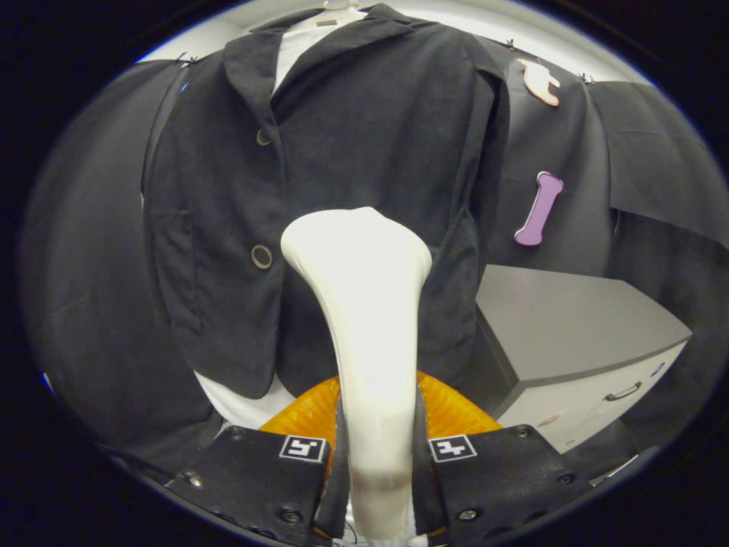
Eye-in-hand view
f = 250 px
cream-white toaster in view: 0
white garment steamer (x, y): (366, 304)
